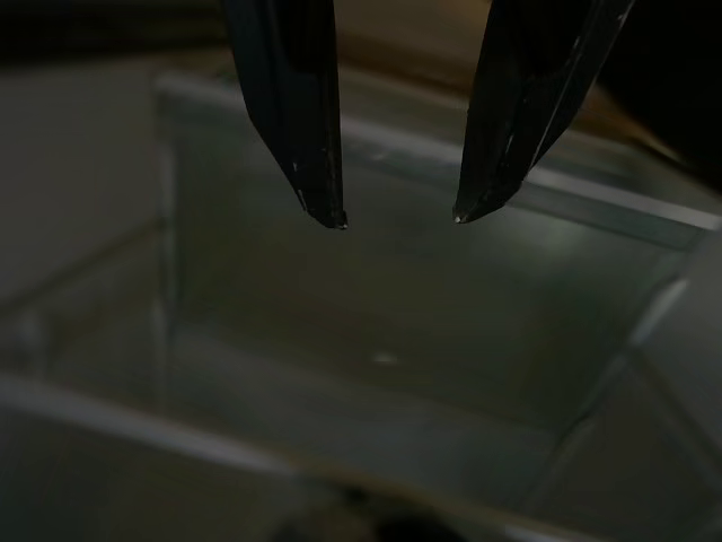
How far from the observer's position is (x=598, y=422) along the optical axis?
0.449 m

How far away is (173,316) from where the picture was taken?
433 mm

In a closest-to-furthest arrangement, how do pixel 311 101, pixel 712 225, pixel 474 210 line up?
1. pixel 311 101
2. pixel 474 210
3. pixel 712 225

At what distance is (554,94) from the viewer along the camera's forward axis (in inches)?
2.70

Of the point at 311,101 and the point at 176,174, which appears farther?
the point at 176,174

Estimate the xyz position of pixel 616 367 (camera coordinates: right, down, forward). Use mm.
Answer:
(257, 85, 443)

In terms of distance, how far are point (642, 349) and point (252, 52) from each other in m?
0.459

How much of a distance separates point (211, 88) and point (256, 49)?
322 millimetres

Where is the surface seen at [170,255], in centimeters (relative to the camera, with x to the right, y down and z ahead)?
(-17.0, -2.4, 40.2)

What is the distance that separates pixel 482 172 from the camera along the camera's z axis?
0.089 m

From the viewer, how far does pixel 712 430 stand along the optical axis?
32.4cm

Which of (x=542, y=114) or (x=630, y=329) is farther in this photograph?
(x=630, y=329)

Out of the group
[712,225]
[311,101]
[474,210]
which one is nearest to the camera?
[311,101]

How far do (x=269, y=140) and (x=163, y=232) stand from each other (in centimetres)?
33.6

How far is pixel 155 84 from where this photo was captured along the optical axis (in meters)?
0.326

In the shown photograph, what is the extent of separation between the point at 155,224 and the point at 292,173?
32.2 cm

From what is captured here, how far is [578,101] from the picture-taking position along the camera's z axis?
7.2 cm

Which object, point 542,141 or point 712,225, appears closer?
point 542,141

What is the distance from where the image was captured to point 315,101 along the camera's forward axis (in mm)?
72

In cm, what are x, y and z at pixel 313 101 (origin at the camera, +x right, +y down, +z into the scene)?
(-0.7, -2.9, 7.1)

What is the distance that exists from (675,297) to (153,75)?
0.463 m

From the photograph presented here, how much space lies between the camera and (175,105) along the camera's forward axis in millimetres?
349
